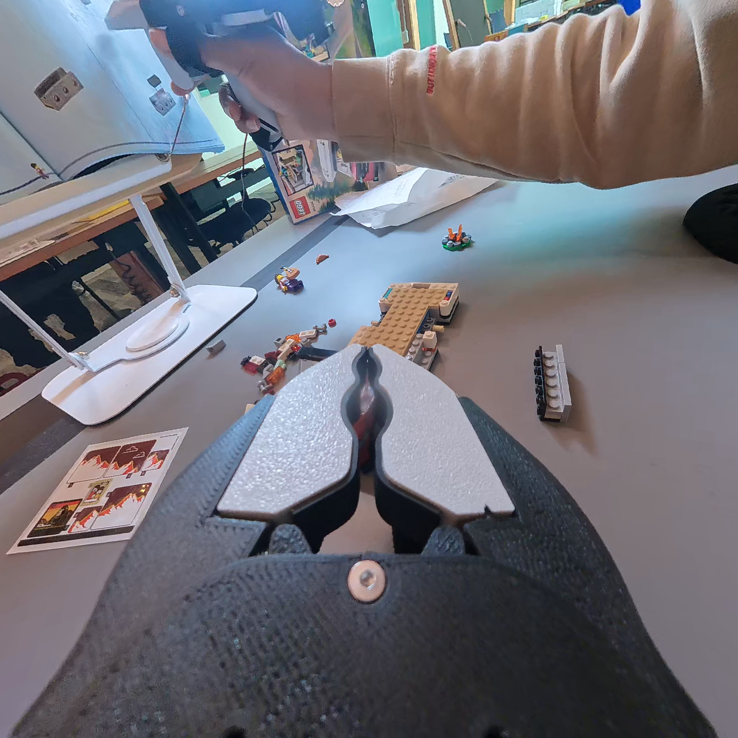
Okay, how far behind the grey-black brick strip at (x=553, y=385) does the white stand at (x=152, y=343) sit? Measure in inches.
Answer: 6.6 inches
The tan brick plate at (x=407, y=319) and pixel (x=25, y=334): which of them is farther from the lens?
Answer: pixel (x=25, y=334)
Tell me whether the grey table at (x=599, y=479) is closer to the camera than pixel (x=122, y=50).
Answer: yes
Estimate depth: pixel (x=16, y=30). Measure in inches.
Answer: 8.7 inches
